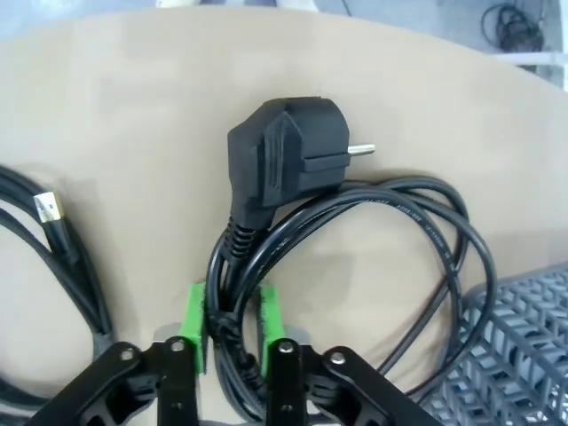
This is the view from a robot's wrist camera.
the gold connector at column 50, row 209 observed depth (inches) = 4.4
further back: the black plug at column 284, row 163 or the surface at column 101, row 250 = surface at column 101, row 250
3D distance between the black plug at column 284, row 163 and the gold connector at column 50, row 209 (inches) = 3.9
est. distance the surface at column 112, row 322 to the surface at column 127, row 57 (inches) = 5.0
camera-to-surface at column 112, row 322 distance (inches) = 5.8
